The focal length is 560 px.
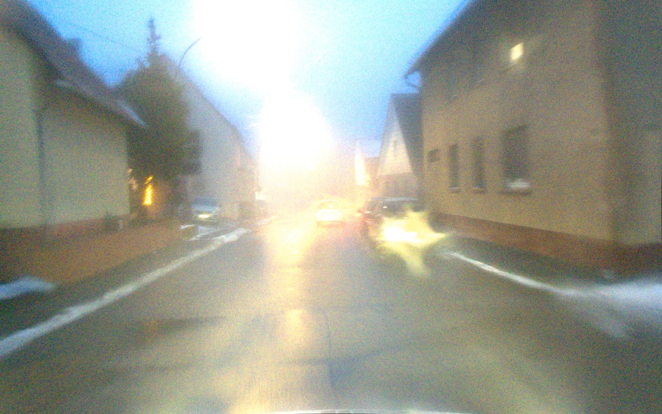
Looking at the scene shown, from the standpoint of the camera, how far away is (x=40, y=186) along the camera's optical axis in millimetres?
10287

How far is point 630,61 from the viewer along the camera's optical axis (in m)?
9.20

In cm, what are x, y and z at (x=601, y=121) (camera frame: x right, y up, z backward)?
(481, 141, -1009)

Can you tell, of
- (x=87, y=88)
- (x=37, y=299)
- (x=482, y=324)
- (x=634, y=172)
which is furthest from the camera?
(x=87, y=88)

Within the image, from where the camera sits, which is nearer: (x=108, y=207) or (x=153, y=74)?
(x=108, y=207)

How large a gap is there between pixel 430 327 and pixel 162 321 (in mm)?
3628

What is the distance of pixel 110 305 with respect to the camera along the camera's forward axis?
29.9 ft

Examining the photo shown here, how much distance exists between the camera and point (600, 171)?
1023 cm

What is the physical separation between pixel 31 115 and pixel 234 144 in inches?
1259

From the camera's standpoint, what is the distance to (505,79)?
14518mm

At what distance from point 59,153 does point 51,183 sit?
835 mm

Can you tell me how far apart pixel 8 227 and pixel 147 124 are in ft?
30.5

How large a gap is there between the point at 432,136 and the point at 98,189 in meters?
13.1

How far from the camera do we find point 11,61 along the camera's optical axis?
10046mm

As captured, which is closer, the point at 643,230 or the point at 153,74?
the point at 643,230

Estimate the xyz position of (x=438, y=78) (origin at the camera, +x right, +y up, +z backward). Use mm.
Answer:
(3927, 4583, -21412)

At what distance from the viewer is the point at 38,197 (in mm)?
10022

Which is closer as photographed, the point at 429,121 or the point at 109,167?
the point at 109,167

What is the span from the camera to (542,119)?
1244 centimetres

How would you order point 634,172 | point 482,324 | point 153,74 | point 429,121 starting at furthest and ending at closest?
point 429,121 > point 153,74 > point 634,172 > point 482,324

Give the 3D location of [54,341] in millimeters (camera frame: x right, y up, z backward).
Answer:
(-3485, -1618, -6881)

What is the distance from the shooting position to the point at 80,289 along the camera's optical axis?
10.3 metres

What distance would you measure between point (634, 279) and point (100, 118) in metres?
12.9
